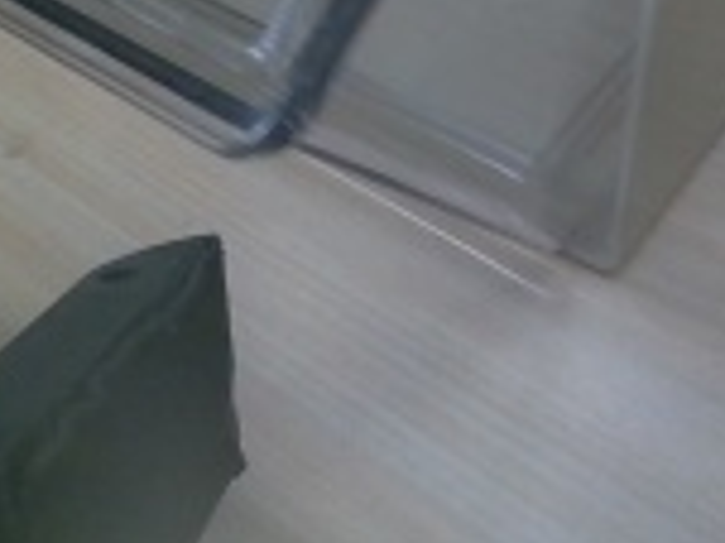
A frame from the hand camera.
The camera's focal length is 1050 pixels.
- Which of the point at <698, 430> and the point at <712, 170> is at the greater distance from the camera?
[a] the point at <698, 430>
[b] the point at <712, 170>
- [b]
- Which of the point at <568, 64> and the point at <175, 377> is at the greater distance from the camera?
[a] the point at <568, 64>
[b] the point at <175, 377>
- [a]
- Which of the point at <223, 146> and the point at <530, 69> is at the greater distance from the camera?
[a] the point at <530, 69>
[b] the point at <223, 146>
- [a]
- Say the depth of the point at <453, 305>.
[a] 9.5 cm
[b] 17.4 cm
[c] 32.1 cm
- [b]
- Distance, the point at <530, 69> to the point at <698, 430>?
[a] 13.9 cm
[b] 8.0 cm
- [b]
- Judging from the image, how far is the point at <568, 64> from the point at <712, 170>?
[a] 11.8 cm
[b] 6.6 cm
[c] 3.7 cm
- [c]
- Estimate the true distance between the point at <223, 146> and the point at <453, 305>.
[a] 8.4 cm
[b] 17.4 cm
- [a]
